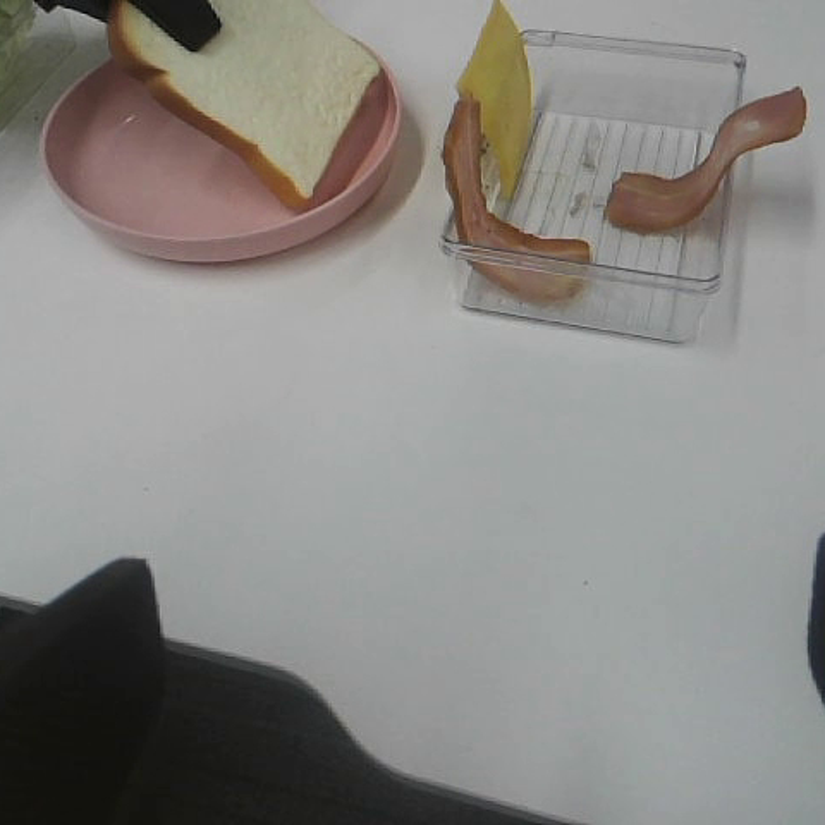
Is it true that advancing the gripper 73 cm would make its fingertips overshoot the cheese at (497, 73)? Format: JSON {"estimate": true}
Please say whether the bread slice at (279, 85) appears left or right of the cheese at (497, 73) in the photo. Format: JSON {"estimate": "left"}
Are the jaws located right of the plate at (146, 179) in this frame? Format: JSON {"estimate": true}
